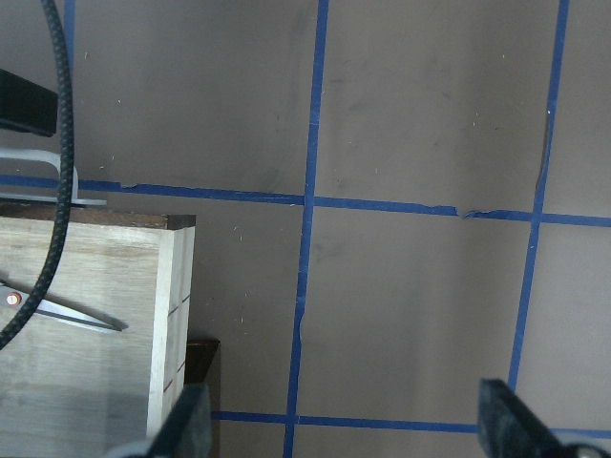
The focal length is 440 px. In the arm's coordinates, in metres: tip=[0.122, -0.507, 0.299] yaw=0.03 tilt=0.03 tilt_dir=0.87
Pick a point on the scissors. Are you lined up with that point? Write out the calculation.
Scissors: at (13, 298)
Going straight down, the gripper lands at: (315, 263)
Error right in the picture ≈ -0.232 m
Error up in the picture ≈ -0.002 m
Picture right, in the arm's axes = (cos(yaw), sin(yaw)) = (cos(0.03), sin(0.03)) = (1.000, 0.030)
Picture up, in the arm's axes = (-sin(yaw), cos(yaw)) = (-0.030, 1.000)
Move = error right * picture right + error up * picture up = -0.232 * (1.000, 0.030) + (-0.002) * (-0.030, 1.000) = (-0.232, -0.009) m
Goal = tip + move = (0.122, -0.507) + (-0.232, -0.009) = (-0.110, -0.516) m
Length of the move = sqrt((-0.232)^2 + (-0.009)^2) = 0.232 m
Lined up (within 0.02 m)? 0.232 >= 0.02, so no
